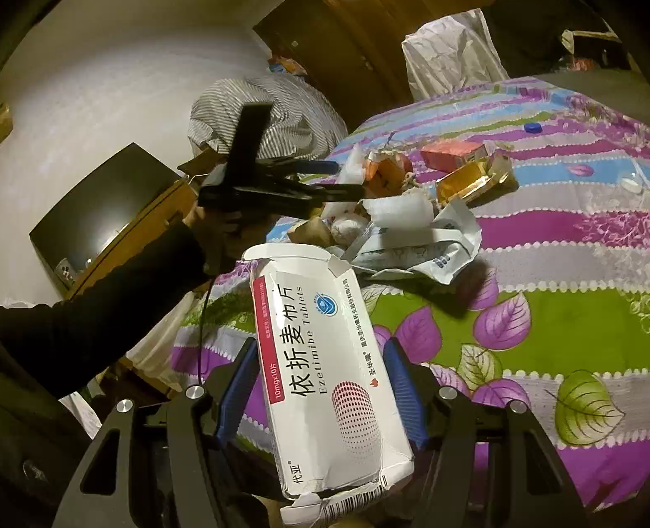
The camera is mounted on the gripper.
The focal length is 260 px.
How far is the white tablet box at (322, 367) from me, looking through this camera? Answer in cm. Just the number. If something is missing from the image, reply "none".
9.5

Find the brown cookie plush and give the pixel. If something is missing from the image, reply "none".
none

